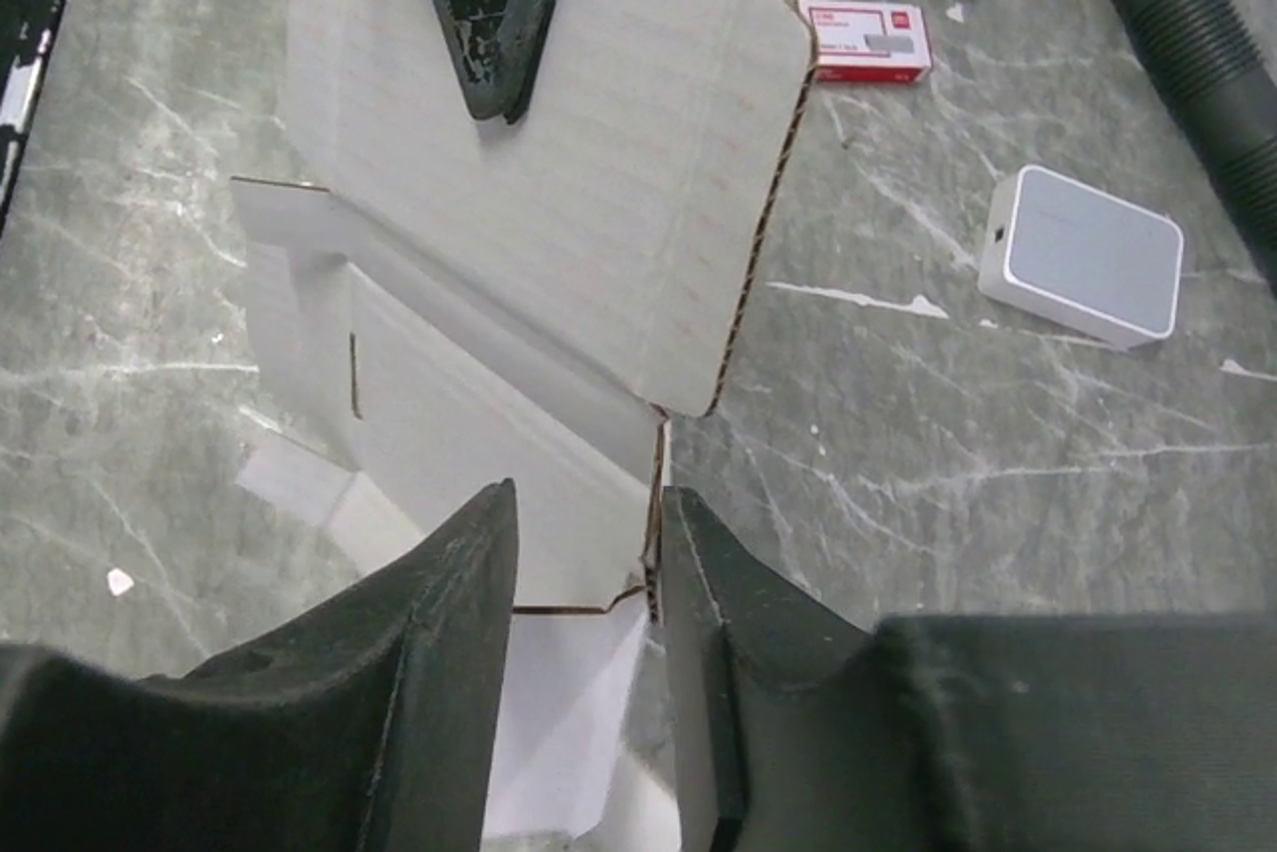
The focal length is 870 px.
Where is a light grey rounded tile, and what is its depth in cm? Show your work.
Position in the image: (1082, 255)
Opposite edges: (988, 221), (1177, 296)
Apparent span = √((1177 − 988)² + (296 − 221)²) = 203 px
Actual span ≈ 10.9 cm
Distance = focal length × actual span ÷ apparent span = 870 × 10.9 ÷ 203 = 46.7 cm
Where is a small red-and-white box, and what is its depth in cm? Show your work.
Position in the image: (864, 39)
Opposite edges: (863, 80), (865, 2)
Apparent span = √((865 − 863)² + (80 − 2)²) = 78 px
Actual span ≈ 4.2 cm
Distance = focal length × actual span ÷ apparent span = 870 × 4.2 ÷ 78 = 46.8 cm
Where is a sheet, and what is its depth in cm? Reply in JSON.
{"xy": [598, 185], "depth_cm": 15.8}
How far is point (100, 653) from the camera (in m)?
0.332
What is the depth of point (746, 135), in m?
0.131
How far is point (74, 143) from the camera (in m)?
0.364
